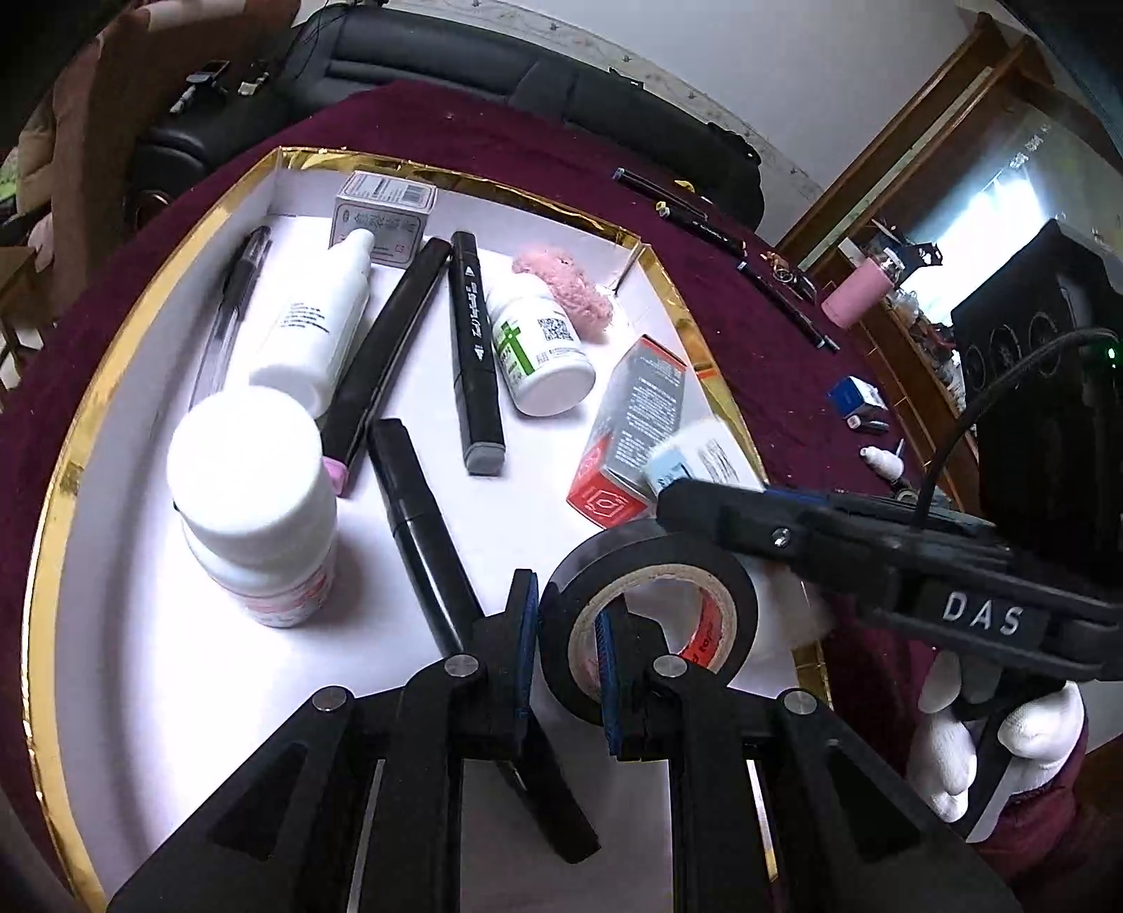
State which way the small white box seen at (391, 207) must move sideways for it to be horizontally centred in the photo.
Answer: right
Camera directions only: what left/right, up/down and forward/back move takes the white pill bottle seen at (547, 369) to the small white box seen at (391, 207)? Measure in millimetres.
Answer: left by 70 mm; up by 81 mm; forward by 2 mm
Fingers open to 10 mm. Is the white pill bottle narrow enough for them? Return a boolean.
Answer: false
